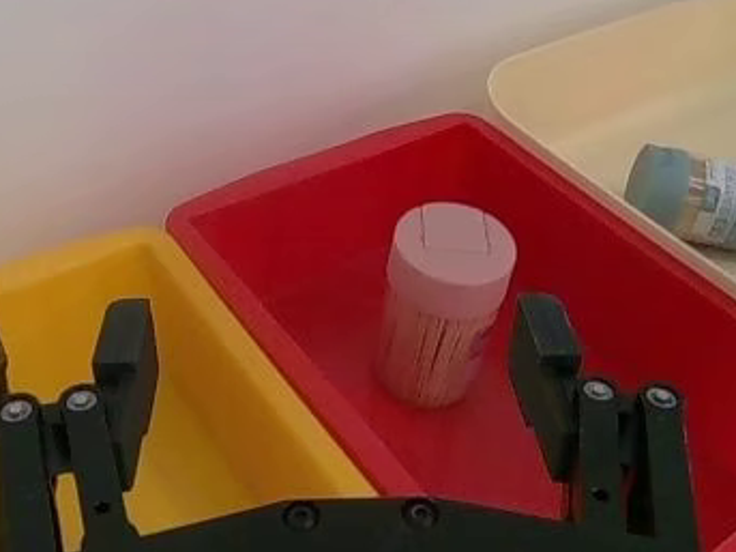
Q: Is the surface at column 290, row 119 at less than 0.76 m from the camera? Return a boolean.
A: true
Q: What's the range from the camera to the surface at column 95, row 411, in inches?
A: Depth: 5.7 in.
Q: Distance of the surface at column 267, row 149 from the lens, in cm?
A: Estimated at 46.4 cm.
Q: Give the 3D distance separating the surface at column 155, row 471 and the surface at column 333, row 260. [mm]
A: Roughly 146 mm in a straight line.
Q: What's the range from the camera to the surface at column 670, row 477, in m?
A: The camera is 0.137 m from the surface at column 670, row 477.
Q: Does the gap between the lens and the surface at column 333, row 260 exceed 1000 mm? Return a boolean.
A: false
